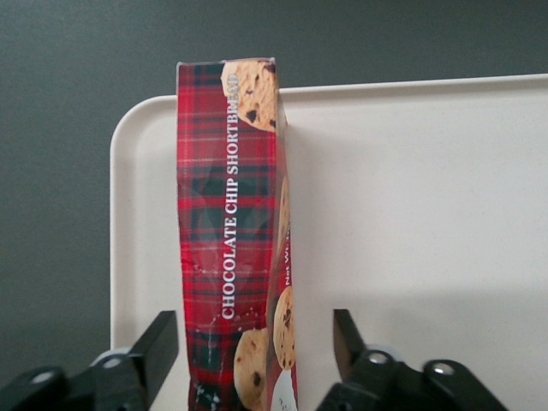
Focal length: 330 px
- is the red cookie box at (230,248) behind the spot at (68,155) depth-wise
Answer yes or no.
- No
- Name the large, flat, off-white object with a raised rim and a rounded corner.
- A tray
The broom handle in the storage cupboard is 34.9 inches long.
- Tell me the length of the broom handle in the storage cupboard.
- The broom handle is 34.9 inches long.
- How much distance separates the camera from the spot at (291,228), in metres?
- 0.208 m
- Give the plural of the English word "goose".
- Geese
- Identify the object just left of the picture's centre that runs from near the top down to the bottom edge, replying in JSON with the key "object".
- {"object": "box of chocolate chip shortbread"}
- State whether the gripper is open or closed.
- The gripper is open.
